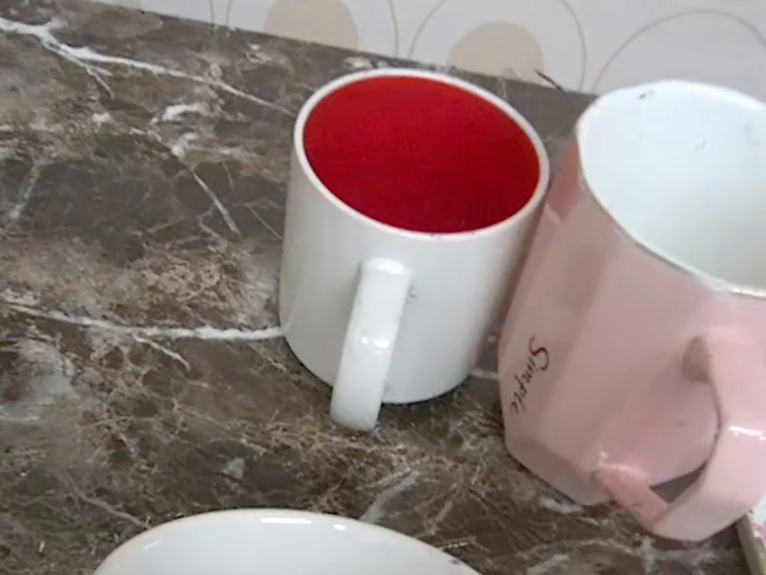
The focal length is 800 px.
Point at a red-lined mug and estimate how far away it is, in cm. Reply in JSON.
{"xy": [422, 170], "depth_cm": 30.4}
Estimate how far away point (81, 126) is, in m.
0.381
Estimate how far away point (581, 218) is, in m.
0.208
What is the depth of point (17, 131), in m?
0.374
